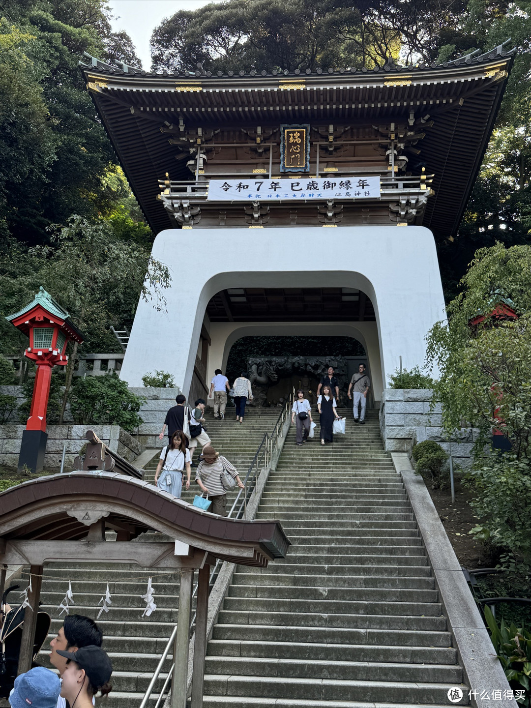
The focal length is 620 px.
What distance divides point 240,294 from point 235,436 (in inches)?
274

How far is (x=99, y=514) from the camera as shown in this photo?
4.85 m

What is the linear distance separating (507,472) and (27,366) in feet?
33.3

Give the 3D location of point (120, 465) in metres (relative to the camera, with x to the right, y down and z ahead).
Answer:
(-1.54, 1.19, 6.57)

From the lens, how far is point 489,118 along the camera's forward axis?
16000 mm

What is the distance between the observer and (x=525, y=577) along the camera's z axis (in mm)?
7910

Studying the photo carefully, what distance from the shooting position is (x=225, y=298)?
774 inches

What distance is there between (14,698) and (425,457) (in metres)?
8.67

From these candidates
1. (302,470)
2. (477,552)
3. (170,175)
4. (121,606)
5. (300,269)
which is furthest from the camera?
(170,175)

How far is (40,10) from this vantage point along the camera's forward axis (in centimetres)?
2519

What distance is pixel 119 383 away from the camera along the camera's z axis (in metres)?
12.7

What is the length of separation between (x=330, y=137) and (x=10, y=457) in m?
11.4

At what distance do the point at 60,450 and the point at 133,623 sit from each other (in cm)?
516

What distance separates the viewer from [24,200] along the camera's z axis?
22.4 metres

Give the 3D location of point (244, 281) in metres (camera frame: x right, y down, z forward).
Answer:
(-0.56, -1.93, 16.62)

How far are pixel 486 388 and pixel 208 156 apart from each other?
11564mm

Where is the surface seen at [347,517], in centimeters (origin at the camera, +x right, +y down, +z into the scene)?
(124, 248, 936)

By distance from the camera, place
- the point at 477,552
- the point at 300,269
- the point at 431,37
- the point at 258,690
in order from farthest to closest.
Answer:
the point at 431,37 → the point at 300,269 → the point at 477,552 → the point at 258,690

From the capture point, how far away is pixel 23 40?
71.4 ft

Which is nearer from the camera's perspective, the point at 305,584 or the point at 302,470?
the point at 305,584

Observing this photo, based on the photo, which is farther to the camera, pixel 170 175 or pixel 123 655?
pixel 170 175

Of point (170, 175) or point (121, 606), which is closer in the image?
point (121, 606)

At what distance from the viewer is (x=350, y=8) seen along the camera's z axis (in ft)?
93.2
